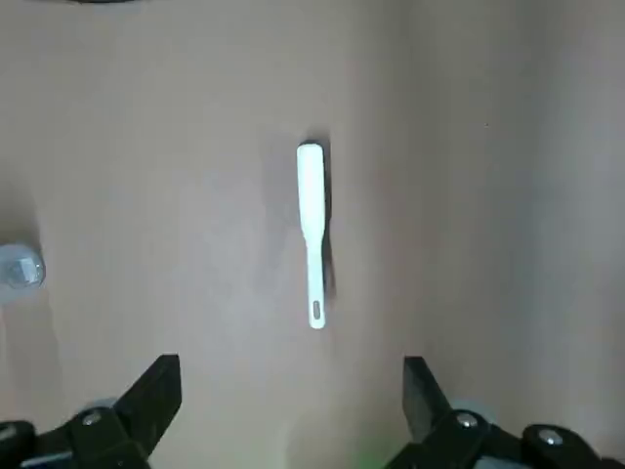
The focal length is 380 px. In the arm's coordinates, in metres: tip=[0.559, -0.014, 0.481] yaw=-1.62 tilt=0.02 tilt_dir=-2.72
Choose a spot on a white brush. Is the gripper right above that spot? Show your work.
White brush: at (312, 225)
Where the gripper would land: (311, 232)
Error right in the picture ~ 0.002 m
Error up in the picture ~ 0.011 m
Picture right, in the arm's axes = (cos(yaw), sin(yaw)) = (cos(-1.62), sin(-1.62)) = (-0.049, -0.999)
Picture up, in the arm's axes = (-sin(yaw), cos(yaw)) = (0.999, -0.049)
Move = error right * picture right + error up * picture up = 0.002 * (-0.049, -0.999) + 0.011 * (0.999, -0.049) = (0.011, -0.003) m
Target = tip + move = (0.559, -0.014) + (0.011, -0.003) = (0.570, -0.017) m
Distance to move = sqrt(0.011**2 + (-0.003)**2) = 0.011 m
Lined up (within 0.02 m)? 0.011 < 0.02, so yes
